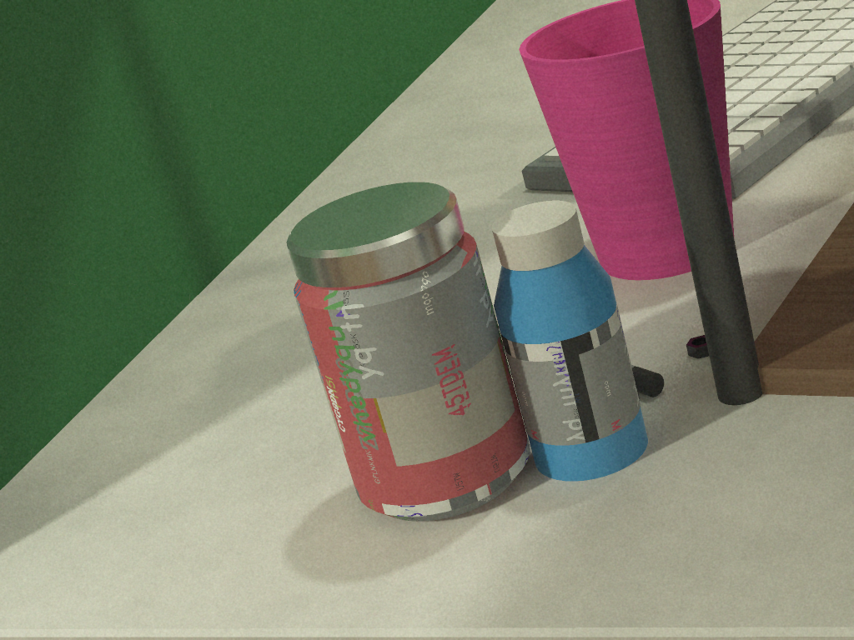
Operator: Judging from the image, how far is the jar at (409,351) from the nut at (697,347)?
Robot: Approximately 14.6 cm.
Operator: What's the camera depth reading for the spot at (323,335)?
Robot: Roughly 56.5 cm from the viewpoint.
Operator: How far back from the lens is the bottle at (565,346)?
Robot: Roughly 56.7 cm.
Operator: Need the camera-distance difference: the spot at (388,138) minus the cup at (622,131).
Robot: The spot at (388,138) is 33.7 cm farther back.
